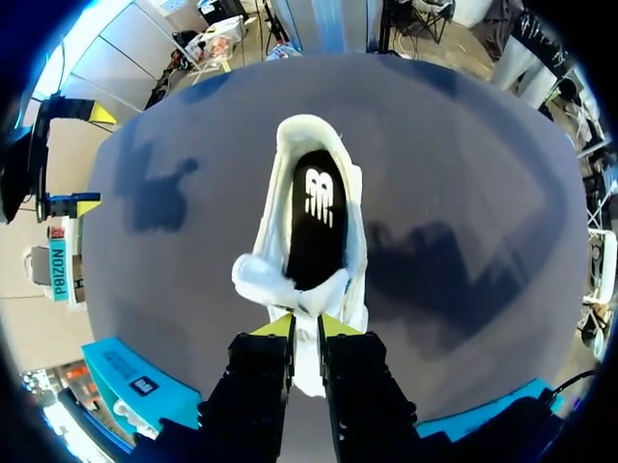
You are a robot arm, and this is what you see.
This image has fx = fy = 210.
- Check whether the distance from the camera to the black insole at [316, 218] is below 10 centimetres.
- Nope
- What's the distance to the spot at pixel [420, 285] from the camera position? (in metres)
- 0.218 metres
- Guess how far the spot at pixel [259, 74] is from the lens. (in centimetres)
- 27.8 centimetres
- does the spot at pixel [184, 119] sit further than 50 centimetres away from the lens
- Nope
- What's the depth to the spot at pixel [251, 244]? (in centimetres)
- 26.0 centimetres
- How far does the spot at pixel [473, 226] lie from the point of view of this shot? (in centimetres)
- 20.7 centimetres
